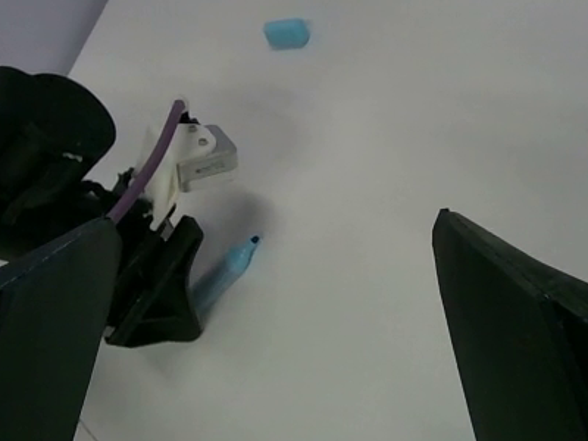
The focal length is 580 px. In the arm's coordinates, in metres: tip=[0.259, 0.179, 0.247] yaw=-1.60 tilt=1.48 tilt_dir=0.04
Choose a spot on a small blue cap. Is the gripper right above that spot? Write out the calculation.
Small blue cap: pixel (284, 33)
Where the gripper would land: (540, 377)
Gap right in the picture: about -0.144 m
Gap up in the picture: about 0.308 m
Picture right, in the arm's axes = (cos(yaw), sin(yaw)) = (cos(-1.60), sin(-1.60)) = (-0.029, -1.000)
Picture up, in the arm's axes = (-sin(yaw), cos(yaw)) = (1.000, -0.029)
Move = gap right * picture right + gap up * picture up = -0.144 * (-0.029, -1.000) + 0.308 * (1.000, -0.029) = (0.312, 0.135) m
Target = tip + move = (0.259, 0.179) + (0.312, 0.135) = (0.571, 0.314) m
Length of the move = sqrt(0.312^2 + 0.135^2) = 0.340 m
Lined up (within 0.02 m)? 0.340 >= 0.02, so no
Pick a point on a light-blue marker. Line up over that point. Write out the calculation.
Light-blue marker: pixel (219, 280)
Where the gripper would land: (540, 377)
Gap right in the picture: about -0.224 m
Gap up in the picture: about 0.104 m
Picture right, in the arm's axes = (cos(yaw), sin(yaw)) = (cos(-1.60), sin(-1.60)) = (-0.029, -1.000)
Picture up, in the arm's axes = (-sin(yaw), cos(yaw)) = (1.000, -0.029)
Move = gap right * picture right + gap up * picture up = -0.224 * (-0.029, -1.000) + 0.104 * (1.000, -0.029) = (0.110, 0.221) m
Target = tip + move = (0.259, 0.179) + (0.110, 0.221) = (0.369, 0.400) m
Length of the move = sqrt(0.110^2 + 0.221^2) = 0.247 m
Already lined up (within 0.02 m)? 0.247 >= 0.02, so no
